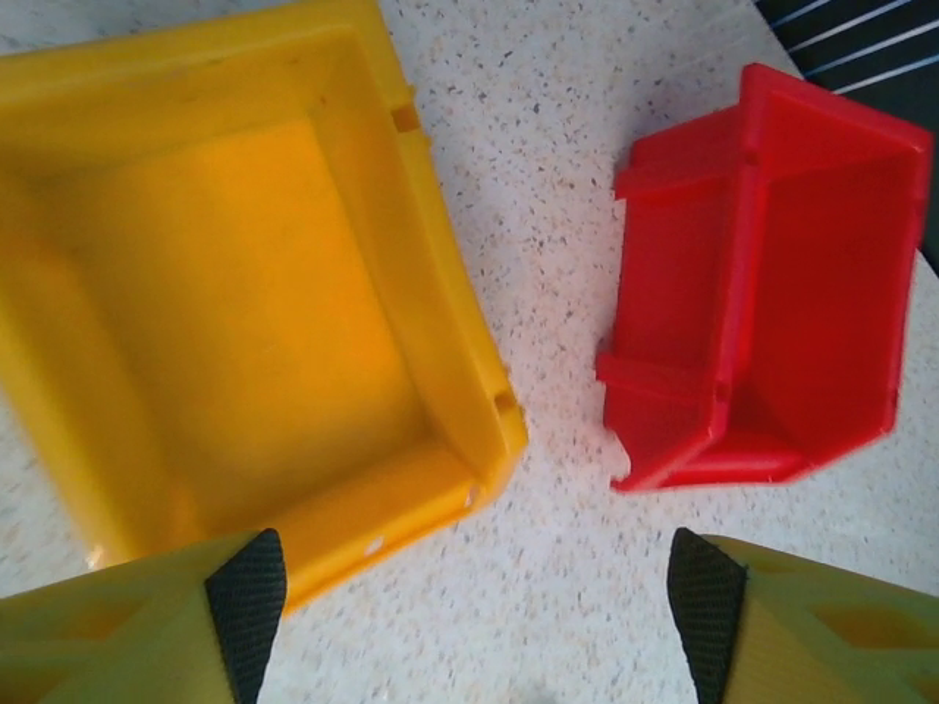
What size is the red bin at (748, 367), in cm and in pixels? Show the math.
Physical span ~ 18.7 cm
Opposite edges: (741, 482), (783, 73)
Apparent span = sqrt((783 - 741)**2 + (482 - 73)**2) = 411 px
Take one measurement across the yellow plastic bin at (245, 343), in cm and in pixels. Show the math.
Physical span ~ 17.1 cm
Opposite edges: (138, 36), (327, 586)
Apparent span = sqrt((327 - 138)**2 + (586 - 36)**2) = 582 px
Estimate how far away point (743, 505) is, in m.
0.342
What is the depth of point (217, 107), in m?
0.173
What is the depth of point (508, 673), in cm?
28.4
